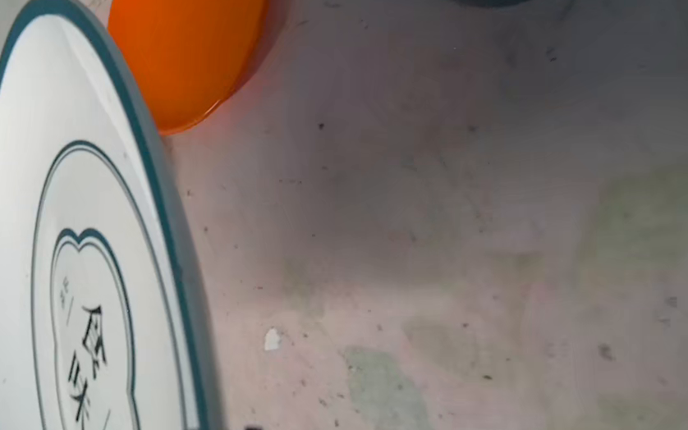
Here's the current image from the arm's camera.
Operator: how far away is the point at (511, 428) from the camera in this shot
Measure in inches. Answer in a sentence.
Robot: The camera sees the point at (511, 428) at a depth of 9.3 inches.
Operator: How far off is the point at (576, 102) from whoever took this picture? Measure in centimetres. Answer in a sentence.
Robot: Relative to the camera, the point at (576, 102) sits at a depth of 22.7 centimetres.
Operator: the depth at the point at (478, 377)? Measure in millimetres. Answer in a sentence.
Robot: The point at (478, 377) is at a depth of 244 millimetres.
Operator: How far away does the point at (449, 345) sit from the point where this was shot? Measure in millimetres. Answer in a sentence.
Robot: Relative to the camera, the point at (449, 345) sits at a depth of 250 millimetres.
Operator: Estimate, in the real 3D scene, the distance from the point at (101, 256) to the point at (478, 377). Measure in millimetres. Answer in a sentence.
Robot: The vector from the point at (101, 256) to the point at (478, 377) has a length of 159 millimetres.
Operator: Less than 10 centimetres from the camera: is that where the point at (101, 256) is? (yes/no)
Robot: no
